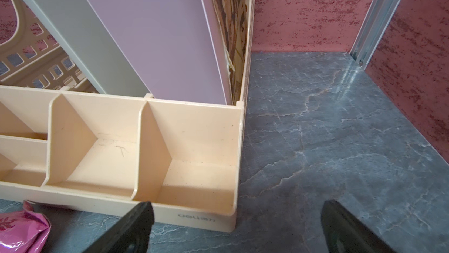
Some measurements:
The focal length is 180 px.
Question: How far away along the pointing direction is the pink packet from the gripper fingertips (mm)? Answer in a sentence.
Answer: The approach depth from the fingertips to the pink packet is about 30 mm.

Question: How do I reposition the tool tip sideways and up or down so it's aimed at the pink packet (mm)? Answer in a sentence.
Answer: Pointing the fingers straight at the pink packet calls for a shift of 176 mm to the left and 55 mm down.

